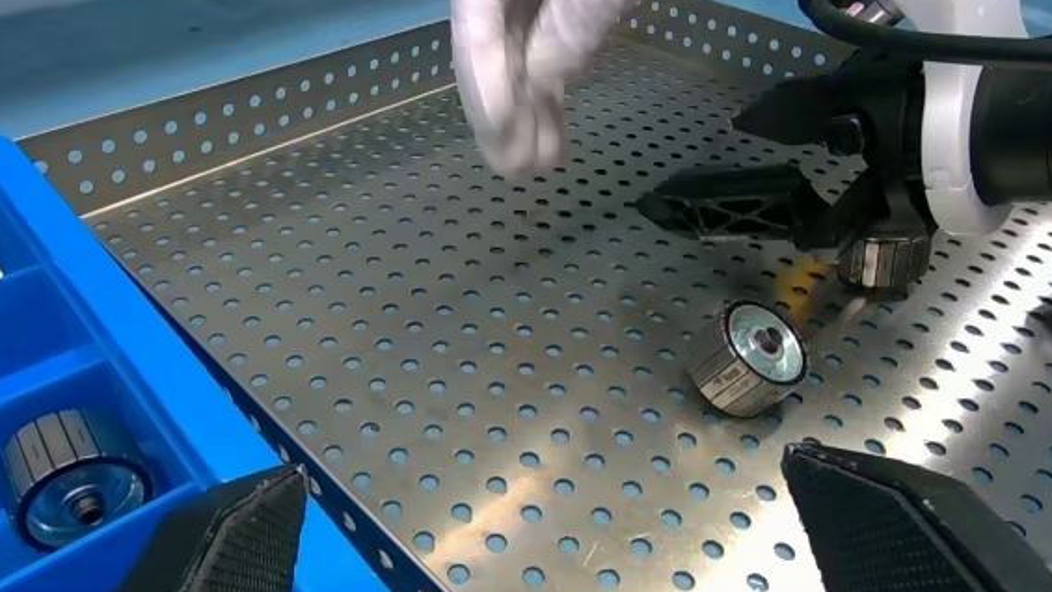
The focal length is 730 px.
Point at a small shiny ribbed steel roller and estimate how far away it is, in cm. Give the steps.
Position in the image: (749, 354)
Endpoints: (707, 399), (784, 322)
Apparent size = sqrt((784 - 707)**2 + (399 - 322)**2) = 109 px
Actual size ~ 4.1 cm
Depth = focal length * actual size / apparent size = 730 * 4.1 / 109 = 27.5 cm
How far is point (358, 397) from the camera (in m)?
0.261
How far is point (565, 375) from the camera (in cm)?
27.3
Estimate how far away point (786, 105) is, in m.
0.283
